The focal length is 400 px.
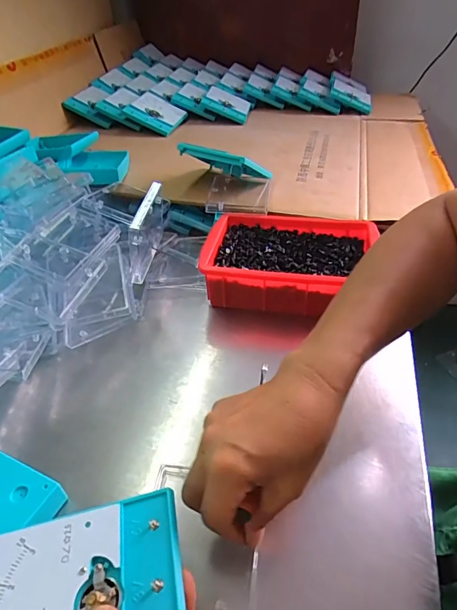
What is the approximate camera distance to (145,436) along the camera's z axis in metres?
0.36

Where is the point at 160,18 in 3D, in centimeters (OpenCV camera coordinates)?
(-17.2, -72.6, 101.8)

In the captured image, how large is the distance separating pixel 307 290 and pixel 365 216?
0.547 feet

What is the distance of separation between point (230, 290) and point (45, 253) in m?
0.22

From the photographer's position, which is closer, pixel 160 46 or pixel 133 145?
pixel 133 145

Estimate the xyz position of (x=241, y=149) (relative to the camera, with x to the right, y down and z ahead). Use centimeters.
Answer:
(2.4, -29.5, 76.2)

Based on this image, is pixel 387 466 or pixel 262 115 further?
pixel 262 115

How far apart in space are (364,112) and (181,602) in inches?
37.70

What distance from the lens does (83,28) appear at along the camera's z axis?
0.99 meters

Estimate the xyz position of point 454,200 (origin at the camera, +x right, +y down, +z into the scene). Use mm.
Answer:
(179, -83, 318)

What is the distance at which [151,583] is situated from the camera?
21.2 cm

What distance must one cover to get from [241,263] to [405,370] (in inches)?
8.55

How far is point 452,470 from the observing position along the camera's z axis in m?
0.49

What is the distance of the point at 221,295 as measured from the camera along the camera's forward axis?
1.550 feet

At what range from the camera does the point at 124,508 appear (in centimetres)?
24.0

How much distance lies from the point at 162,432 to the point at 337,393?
173 millimetres

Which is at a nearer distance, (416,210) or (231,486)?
(231,486)

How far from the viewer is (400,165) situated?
0.66 metres

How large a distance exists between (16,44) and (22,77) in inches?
11.35

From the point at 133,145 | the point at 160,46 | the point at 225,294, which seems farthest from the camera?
the point at 160,46

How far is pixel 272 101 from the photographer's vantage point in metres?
0.90

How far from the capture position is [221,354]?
0.43 meters

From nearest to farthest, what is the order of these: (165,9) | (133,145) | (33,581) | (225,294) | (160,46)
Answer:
(33,581), (225,294), (133,145), (165,9), (160,46)
